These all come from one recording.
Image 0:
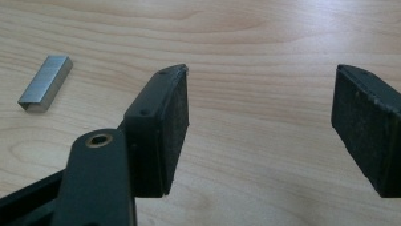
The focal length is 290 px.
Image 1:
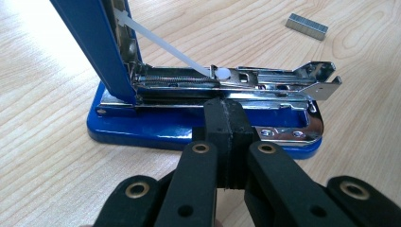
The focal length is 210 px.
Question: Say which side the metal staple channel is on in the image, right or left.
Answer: Right

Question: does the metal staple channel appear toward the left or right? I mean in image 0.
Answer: Left

